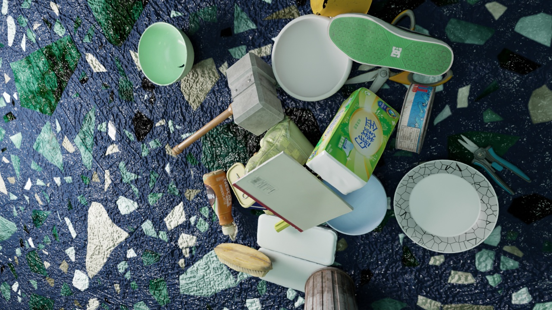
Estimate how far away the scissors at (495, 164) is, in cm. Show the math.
Edges: (460, 134), (530, 181)
Physical size across the line of sight ≈ 16.2 cm
Size in the image = √((530 - 460)² + (181 - 134)²) = 84 px
Focal length ≈ 400 px
Depth = focal length × physical size / size in the image = 400 × 16.2 / 84 = 77.1 cm
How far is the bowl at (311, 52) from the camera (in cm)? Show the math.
Edges: (311, 14), (311, 101)
Physical size across the line of sight ≈ 18.7 cm
Size in the image = 101 - 14 = 87 px
Depth = focal length × physical size / size in the image = 400 × 18.7 / 87 = 86.0 cm
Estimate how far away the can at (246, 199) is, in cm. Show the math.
Edges: (240, 162), (271, 215)
Physical size across the line of sight ≈ 14.5 cm
Size in the image = √((271 - 240)² + (215 - 162)²) = 61 px
Depth = focal length × physical size / size in the image = 400 × 14.5 / 61 = 95.1 cm
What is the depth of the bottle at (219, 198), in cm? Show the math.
Edges: (213, 171), (230, 234)
Physical size across the line of sight ≈ 17.1 cm
Size in the image = √((230 - 213)² + (234 - 171)²) = 65 px
Depth = focal length × physical size / size in the image = 400 × 17.1 / 65 = 105.2 cm
